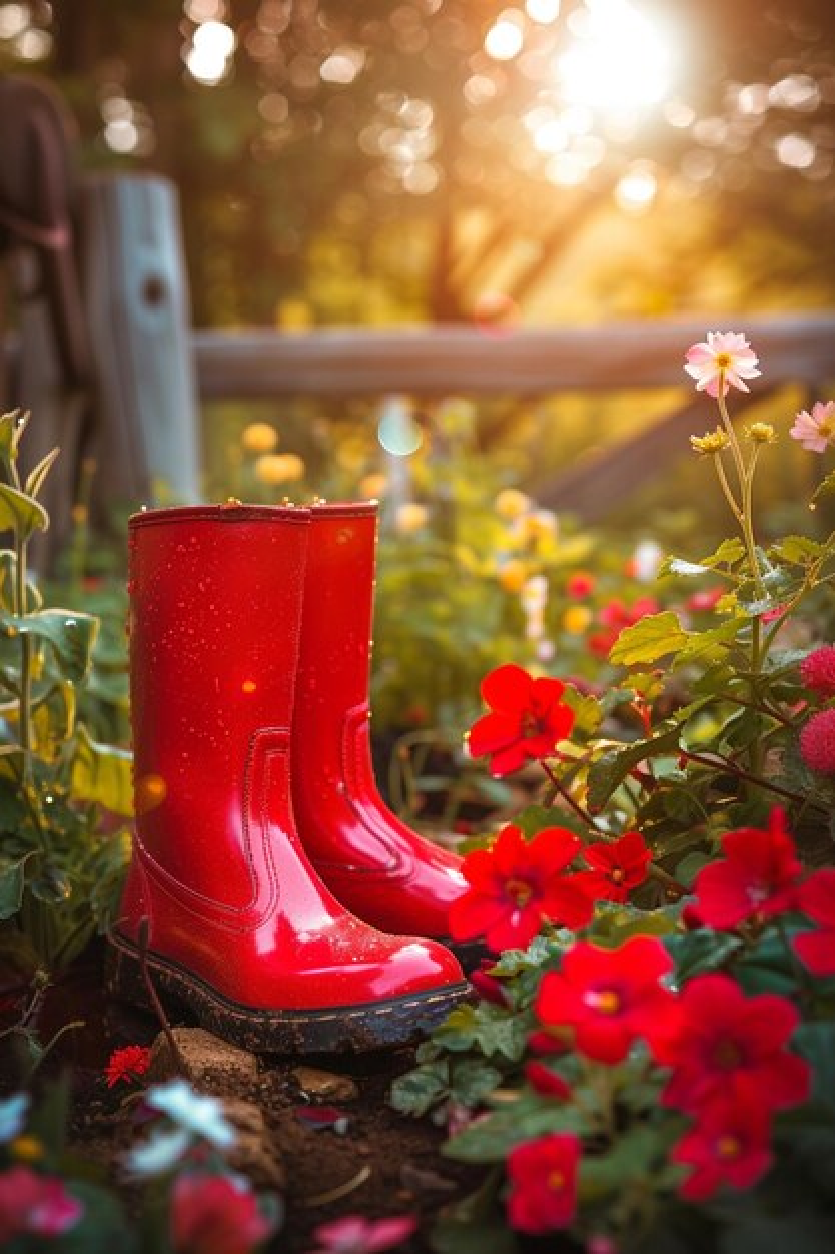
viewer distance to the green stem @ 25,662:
113.6 centimeters.
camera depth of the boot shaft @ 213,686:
109.6 centimeters.
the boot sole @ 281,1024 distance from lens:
104.1 centimeters.
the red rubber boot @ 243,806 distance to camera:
109.9 centimeters.
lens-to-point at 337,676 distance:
120.3 centimeters.
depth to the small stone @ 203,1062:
101.5 centimeters.
